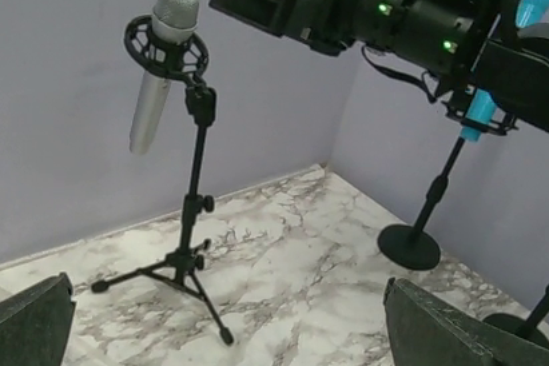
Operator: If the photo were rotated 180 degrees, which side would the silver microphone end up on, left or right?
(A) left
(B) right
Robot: (B) right
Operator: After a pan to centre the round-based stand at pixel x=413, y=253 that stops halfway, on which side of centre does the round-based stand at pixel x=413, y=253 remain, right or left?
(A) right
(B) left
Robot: (A) right
